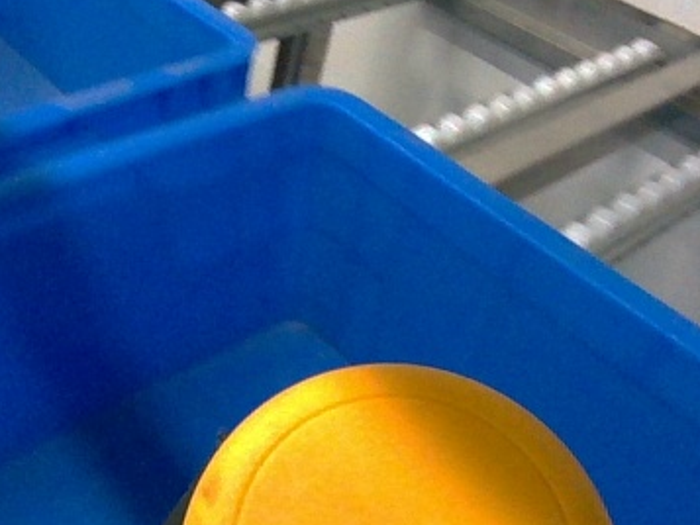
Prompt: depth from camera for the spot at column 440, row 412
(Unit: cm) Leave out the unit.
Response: 7.3

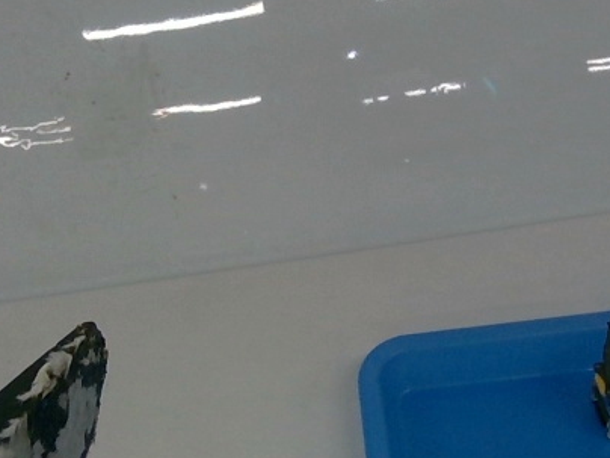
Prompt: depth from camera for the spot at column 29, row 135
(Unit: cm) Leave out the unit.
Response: 52.1

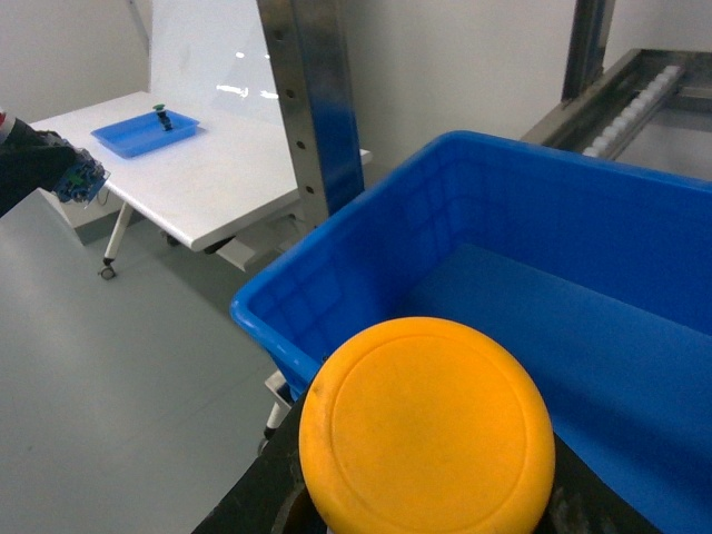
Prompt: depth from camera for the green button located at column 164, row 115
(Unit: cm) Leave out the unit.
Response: 137.1

